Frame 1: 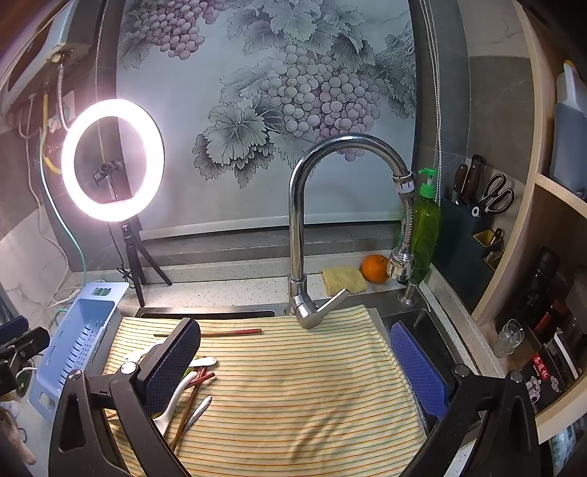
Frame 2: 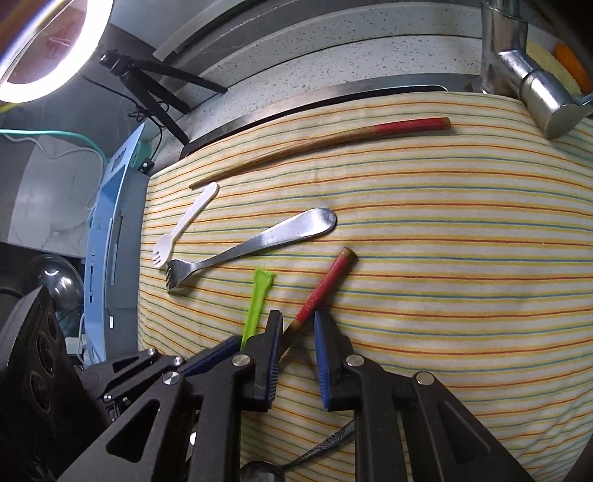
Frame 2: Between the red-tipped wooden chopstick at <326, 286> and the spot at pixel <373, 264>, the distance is 27 millimetres.
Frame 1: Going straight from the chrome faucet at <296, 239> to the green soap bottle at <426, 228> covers 295 millimetres.
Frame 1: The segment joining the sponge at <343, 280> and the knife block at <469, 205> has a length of 362 millimetres.
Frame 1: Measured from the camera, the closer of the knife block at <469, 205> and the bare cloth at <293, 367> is the bare cloth.
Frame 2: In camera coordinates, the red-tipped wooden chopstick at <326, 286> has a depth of 119 millimetres.
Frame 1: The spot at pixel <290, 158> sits 484 millimetres from the camera.
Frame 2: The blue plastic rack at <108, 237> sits 197 millimetres from the camera.
